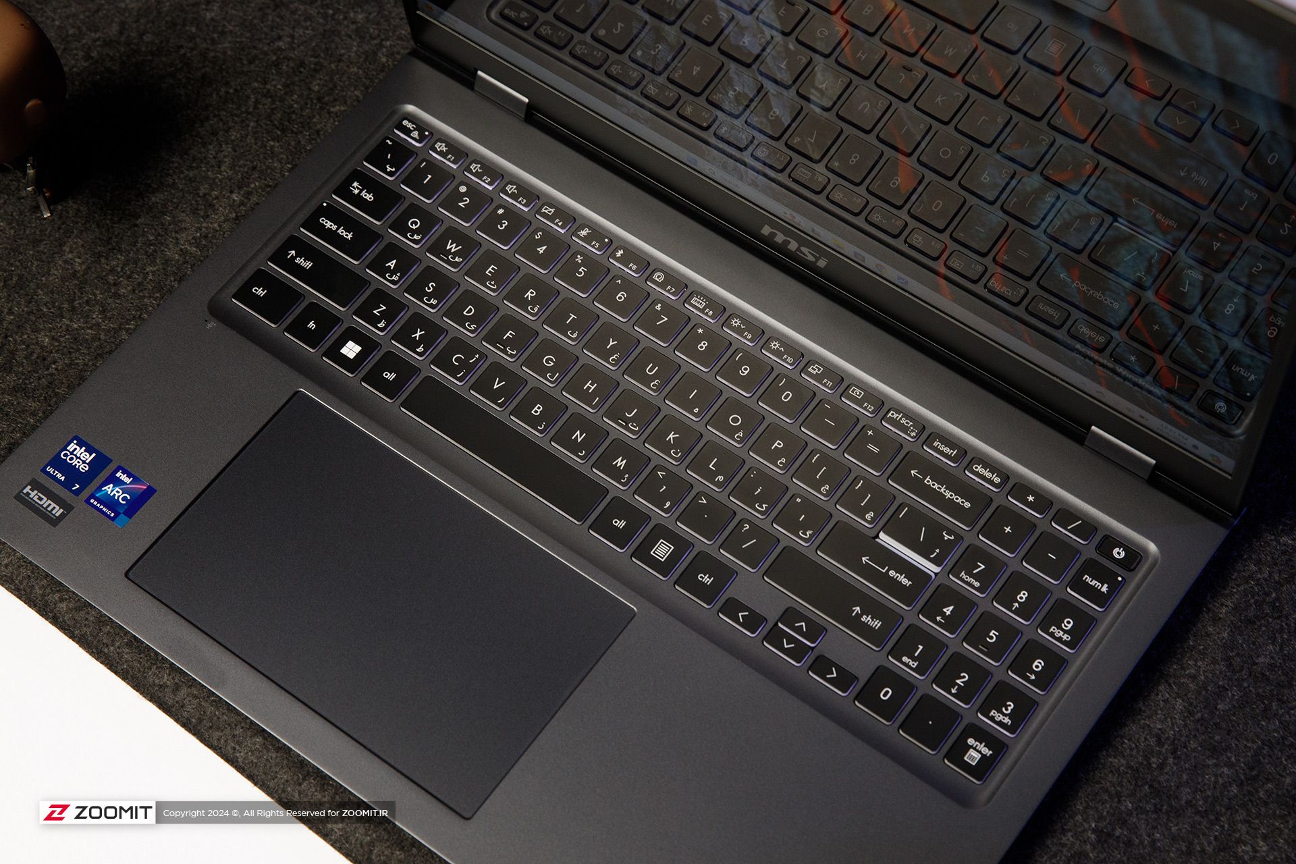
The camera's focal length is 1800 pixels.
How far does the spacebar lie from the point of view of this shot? 68.1 centimetres
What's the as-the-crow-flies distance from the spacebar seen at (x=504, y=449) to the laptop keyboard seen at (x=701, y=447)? 7.4 centimetres
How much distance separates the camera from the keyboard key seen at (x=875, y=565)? 65.9 centimetres
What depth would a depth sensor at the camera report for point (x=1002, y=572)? 65.5 centimetres
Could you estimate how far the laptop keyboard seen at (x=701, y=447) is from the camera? 67.6 centimetres
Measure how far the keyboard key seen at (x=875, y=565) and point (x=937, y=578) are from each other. 2.3 centimetres
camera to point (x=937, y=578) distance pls 65.6 centimetres
